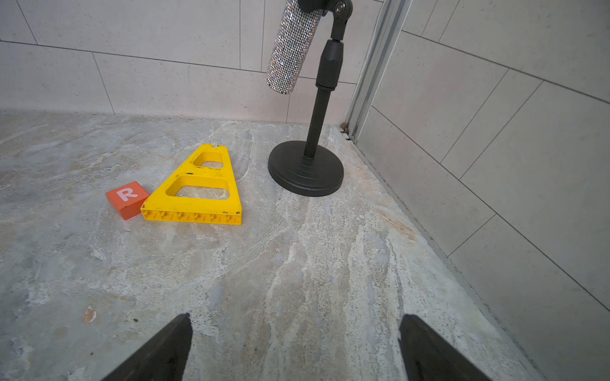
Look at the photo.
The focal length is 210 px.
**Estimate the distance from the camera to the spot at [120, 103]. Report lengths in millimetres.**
approximately 373 mm

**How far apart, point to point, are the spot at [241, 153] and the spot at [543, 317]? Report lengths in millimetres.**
approximately 404 mm

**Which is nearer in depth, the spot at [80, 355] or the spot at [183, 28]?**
the spot at [80, 355]

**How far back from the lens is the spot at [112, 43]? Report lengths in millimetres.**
approximately 330 mm

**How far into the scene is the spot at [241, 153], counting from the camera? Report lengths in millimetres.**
approximately 343 mm

